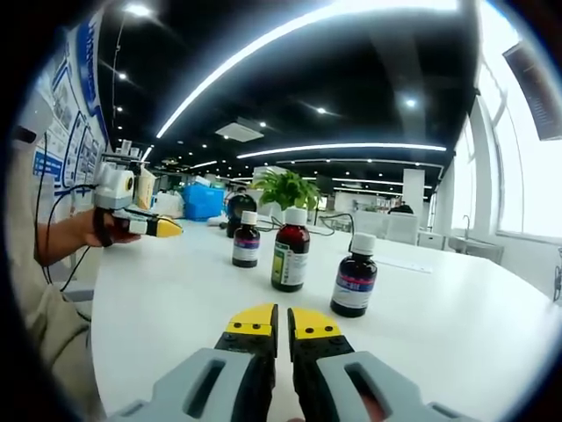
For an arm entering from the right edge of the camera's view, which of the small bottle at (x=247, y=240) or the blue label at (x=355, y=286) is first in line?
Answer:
The blue label
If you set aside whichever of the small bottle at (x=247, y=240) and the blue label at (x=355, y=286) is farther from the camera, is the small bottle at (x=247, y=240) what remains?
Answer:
No
